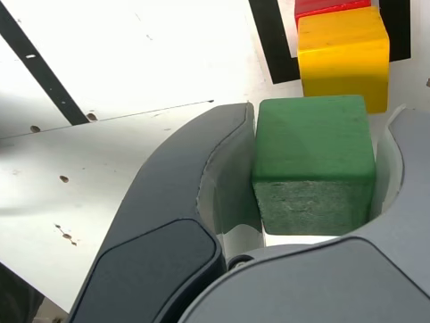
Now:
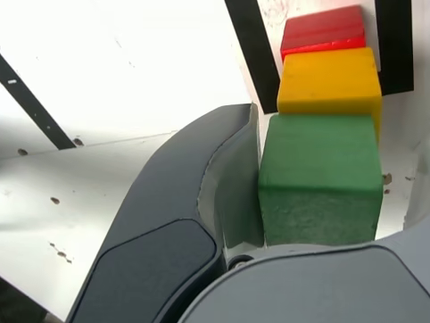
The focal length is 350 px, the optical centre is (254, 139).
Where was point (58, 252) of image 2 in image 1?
[63, 234]
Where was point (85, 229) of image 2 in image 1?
[92, 208]
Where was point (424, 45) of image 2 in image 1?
[420, 15]
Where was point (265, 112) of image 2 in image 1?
[274, 82]
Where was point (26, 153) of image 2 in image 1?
[38, 130]
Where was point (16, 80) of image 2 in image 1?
[35, 55]
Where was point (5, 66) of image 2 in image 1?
[25, 40]
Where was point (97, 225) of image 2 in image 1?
[105, 204]
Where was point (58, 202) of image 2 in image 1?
[67, 180]
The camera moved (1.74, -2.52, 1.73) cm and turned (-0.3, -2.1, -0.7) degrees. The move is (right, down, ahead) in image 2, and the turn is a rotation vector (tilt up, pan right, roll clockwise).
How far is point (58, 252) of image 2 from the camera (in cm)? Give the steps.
In image 1: (63, 234)
Lens distortion: small
With the camera's turn undone = (63, 234) rotated by (0.3, 2.1, 0.7) degrees = (78, 228)
Disparity in y = 228 - 252 = -24 px
Pixels from centre = 228 - 139 = 89 px
Depth = (focal length * move down - pixels from centre * move ahead) / disparity = (350 * (-2.52) - 89 * 1.73) / (-24) = (-882 - 153.97) / (-24) = -1035.97 / (-24) = 43.2 cm
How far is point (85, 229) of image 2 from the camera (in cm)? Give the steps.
In image 1: (92, 208)
Lens distortion: small
With the camera's turn undone = (92, 208) rotated by (0.3, 2.1, 0.7) degrees = (107, 203)
Disparity in y = 203 - 229 = -26 px
Pixels from centre = 203 - 139 = 64 px
Depth = (focal length * move down - pixels from centre * move ahead) / disparity = (350 * (-2.52) - 64 * 1.73) / (-26) = (-882 - 110.72) / (-26) = -992.72 / (-26) = 38.2 cm
